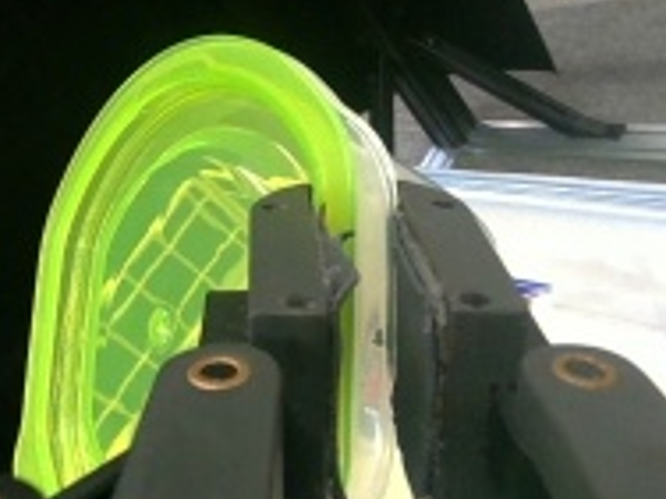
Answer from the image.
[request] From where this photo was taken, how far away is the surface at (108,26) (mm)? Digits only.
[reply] 1246
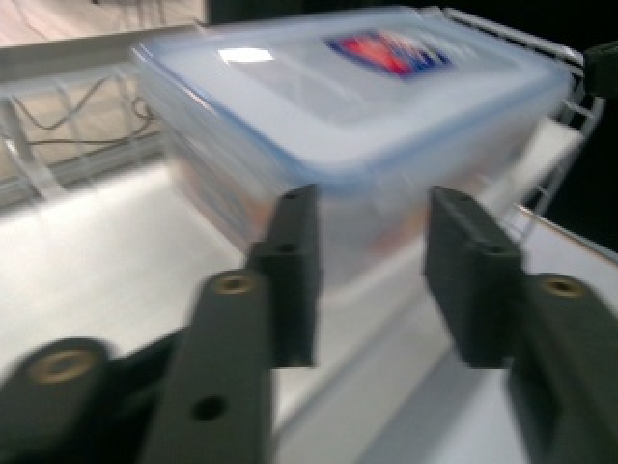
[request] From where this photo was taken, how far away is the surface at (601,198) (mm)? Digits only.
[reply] 637
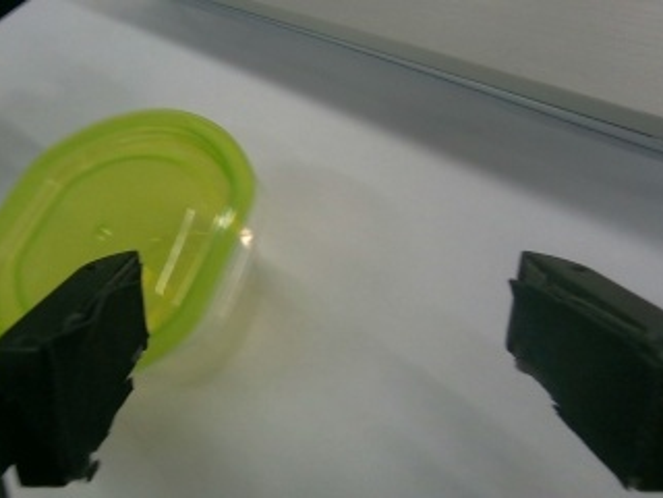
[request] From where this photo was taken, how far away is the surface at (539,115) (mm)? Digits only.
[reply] 207
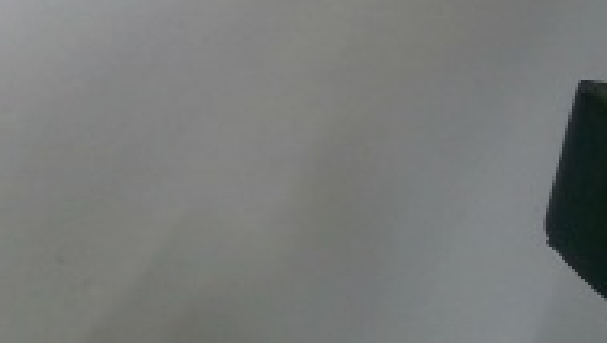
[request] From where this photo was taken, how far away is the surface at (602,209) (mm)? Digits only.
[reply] 89
